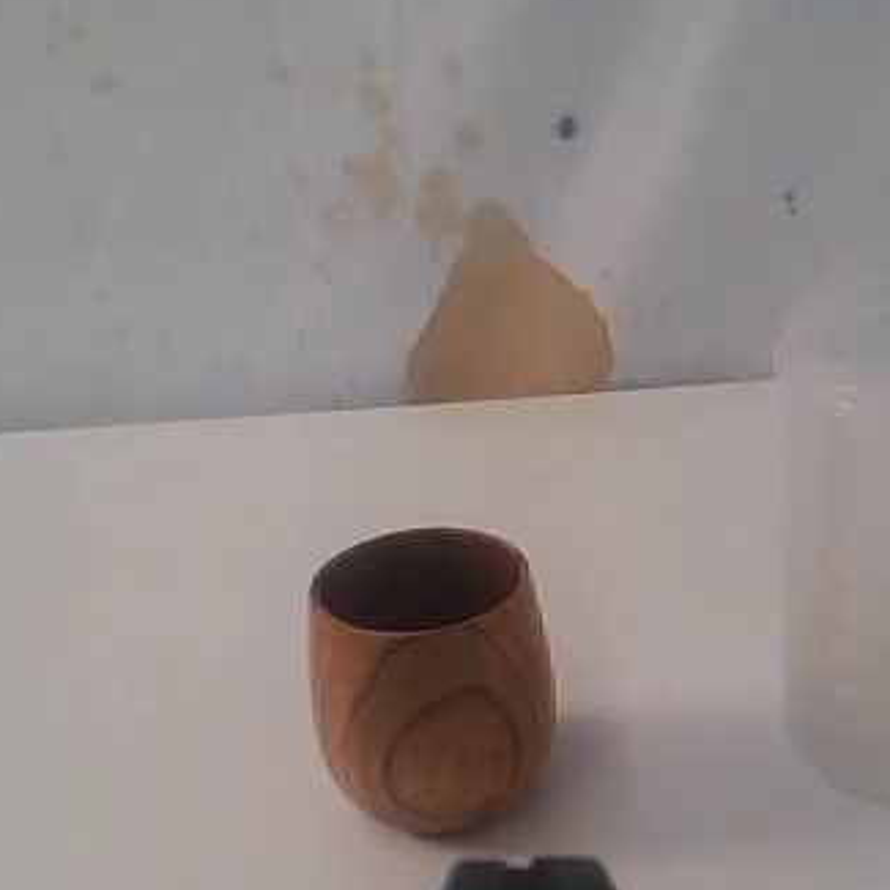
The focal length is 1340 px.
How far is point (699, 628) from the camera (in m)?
0.504
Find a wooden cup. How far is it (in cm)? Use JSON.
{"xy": [431, 647], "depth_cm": 36.9}
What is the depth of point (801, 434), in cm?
37.7
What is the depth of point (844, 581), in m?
0.382
